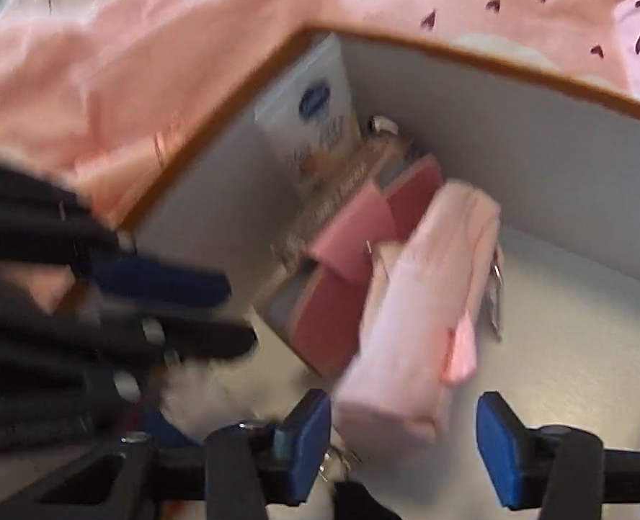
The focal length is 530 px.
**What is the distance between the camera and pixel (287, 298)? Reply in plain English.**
The camera sees pixel (287, 298) at a depth of 22.8 cm.

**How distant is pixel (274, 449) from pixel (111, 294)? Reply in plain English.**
Pixel (111, 294) and pixel (274, 449) sit about 10.9 cm from each other.

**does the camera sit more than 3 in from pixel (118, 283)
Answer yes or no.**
yes

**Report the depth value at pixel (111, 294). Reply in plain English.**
Pixel (111, 294) appears at a camera distance of 18.1 cm.

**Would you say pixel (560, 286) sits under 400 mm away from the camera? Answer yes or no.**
yes

